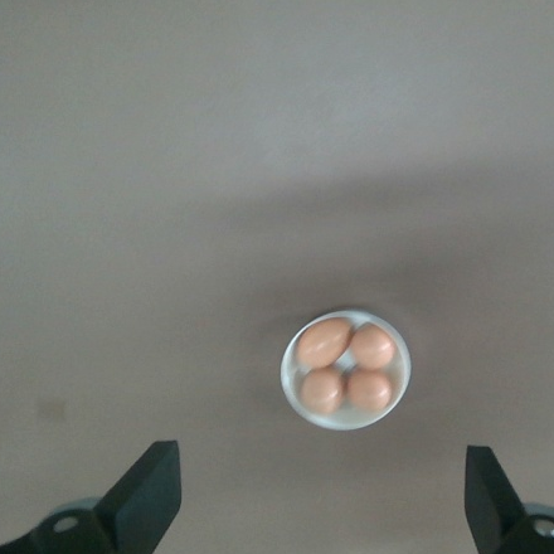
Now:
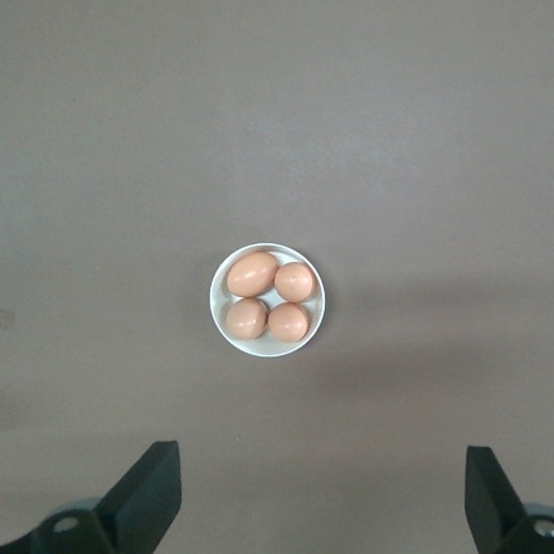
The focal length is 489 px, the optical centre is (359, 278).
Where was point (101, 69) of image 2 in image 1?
[121, 129]
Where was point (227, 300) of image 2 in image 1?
[297, 370]
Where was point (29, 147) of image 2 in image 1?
[51, 226]
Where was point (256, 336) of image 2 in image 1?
[334, 409]
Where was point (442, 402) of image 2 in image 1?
[529, 442]
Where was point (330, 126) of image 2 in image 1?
[392, 167]
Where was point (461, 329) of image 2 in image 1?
[546, 368]
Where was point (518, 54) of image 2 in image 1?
out of view
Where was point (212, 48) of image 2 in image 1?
[247, 91]
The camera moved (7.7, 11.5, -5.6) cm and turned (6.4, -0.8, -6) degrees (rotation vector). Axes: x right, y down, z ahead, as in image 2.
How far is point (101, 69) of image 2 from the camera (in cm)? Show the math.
Match in image 1: (121, 129)
Lens distortion: small
With the camera's turn undone = (121, 129) rotated by (-6.4, 0.8, 6) degrees = (150, 165)
Parallax in y = 165 - 69 = 96 px
Pixels from centre = 165 - 278 = -113 px
Depth = (focal length × move down - pixels from centre × move ahead) / parallax = (489 × 11.5 - (-113) × (-5.6)) / 96 = (5623.5 - 632.8) / 96 = 4990.7 / 96 = 52.0 cm
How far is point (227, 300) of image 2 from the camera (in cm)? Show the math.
Match in image 1: (297, 370)
Lens distortion: small
With the camera's turn undone = (297, 370) rotated by (-6.4, 0.8, 6) degrees = (290, 421)
Parallax in y = 421 - 300 = 121 px
Pixels from centre = 421 - 278 = 143 px
Depth = (focal length × move down - pixels from centre × move ahead) / parallax = (489 × 11.5 - 143 × (-5.6)) / 121 = (5623.5 - (-800.8)) / 121 = 6424.3 / 121 = 53.1 cm
